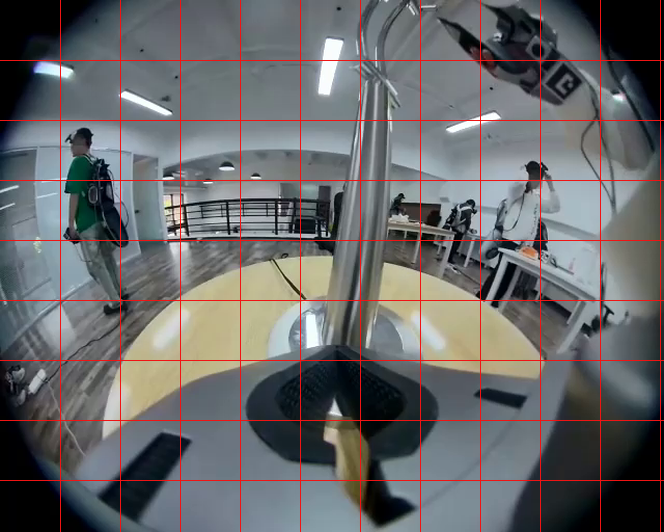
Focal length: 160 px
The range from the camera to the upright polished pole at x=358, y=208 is 0.10 m.
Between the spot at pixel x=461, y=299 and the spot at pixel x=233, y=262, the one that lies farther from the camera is the spot at pixel x=233, y=262.
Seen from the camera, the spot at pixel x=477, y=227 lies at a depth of 3.15 m.
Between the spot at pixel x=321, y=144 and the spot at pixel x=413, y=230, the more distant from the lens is the spot at pixel x=321, y=144.
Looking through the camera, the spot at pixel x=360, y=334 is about 0.12 m away.
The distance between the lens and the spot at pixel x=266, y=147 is 2.88 m.
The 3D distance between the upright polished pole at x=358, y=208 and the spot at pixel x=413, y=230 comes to 2.02 m.
